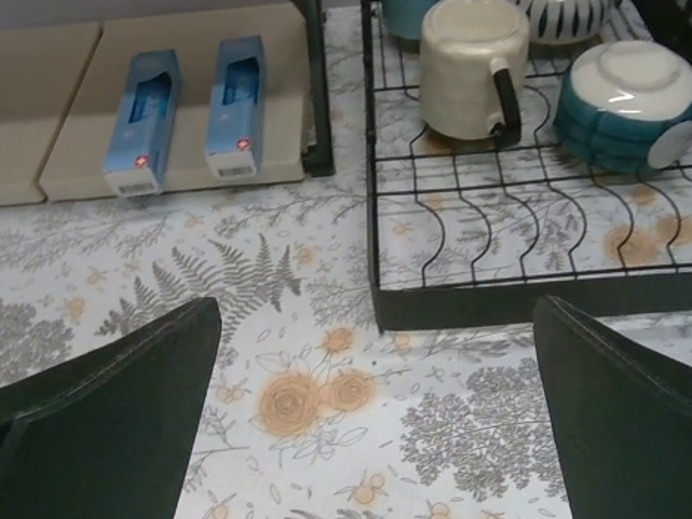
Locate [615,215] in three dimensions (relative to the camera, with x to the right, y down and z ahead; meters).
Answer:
(0.216, -0.035, 0.450)

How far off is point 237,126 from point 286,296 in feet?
0.47

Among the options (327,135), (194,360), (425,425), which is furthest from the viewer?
(327,135)

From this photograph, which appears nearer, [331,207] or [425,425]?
[425,425]

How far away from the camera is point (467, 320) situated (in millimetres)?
379

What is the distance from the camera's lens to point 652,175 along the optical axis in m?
0.47

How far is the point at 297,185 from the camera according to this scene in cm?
50.9

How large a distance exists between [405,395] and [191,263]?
0.669ft

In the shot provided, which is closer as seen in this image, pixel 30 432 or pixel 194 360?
pixel 30 432

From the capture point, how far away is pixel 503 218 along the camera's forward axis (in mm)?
463

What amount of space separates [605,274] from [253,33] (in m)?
0.42

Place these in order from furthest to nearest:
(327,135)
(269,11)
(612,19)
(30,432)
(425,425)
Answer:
(269,11)
(612,19)
(327,135)
(425,425)
(30,432)

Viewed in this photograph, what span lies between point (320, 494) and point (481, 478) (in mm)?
100

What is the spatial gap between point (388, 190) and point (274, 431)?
21.8 centimetres

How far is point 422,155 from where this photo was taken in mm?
508

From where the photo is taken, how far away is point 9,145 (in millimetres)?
543

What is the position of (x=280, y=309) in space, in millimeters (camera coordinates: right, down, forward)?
(-49, 37, 441)

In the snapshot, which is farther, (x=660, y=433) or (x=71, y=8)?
(x=71, y=8)

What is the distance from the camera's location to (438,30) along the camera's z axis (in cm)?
43.2

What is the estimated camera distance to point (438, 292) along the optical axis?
349 mm

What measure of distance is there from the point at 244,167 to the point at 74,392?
1.287 feet

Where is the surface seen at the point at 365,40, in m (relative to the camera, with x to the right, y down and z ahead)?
(0.018, -0.196, 0.512)

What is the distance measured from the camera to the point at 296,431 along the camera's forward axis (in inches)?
15.27
